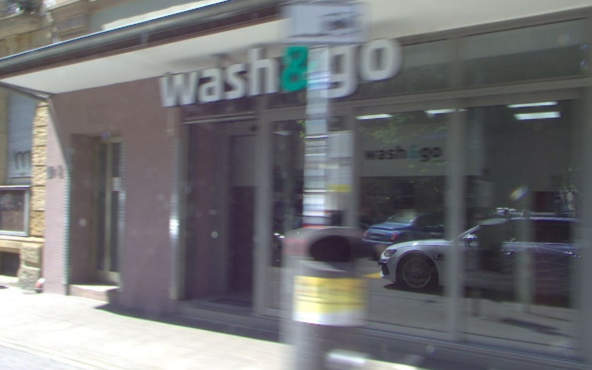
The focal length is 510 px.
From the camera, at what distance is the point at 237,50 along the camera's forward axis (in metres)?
2.71

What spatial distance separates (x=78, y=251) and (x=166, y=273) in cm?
222

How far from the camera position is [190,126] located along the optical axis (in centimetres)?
701

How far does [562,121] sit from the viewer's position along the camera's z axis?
14.7 feet

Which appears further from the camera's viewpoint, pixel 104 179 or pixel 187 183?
pixel 104 179

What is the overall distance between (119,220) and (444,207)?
5828mm

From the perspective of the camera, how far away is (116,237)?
6877 mm

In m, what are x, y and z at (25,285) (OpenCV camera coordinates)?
(-4.32, 1.54, 7.72)

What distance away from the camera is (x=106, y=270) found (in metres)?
6.90

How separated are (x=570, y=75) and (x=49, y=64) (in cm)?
556

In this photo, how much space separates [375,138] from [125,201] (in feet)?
17.9

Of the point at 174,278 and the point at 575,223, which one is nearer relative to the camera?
the point at 575,223

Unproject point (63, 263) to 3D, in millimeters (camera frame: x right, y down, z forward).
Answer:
(-3633, 1186, 7640)

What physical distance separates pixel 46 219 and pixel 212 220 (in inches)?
109

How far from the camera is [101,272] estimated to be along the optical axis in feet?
25.2

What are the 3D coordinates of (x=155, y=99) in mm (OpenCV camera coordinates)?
(-1679, -977, 5934)

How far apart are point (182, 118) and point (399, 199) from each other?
5.19 metres

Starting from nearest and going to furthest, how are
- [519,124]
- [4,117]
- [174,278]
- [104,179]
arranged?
[174,278] → [104,179] → [4,117] → [519,124]

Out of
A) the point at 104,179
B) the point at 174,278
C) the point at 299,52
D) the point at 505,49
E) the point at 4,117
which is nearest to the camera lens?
the point at 299,52

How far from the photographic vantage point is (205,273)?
23.2ft

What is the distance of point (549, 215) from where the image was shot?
14.9 feet

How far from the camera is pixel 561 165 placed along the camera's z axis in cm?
446

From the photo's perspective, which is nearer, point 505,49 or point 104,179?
point 505,49
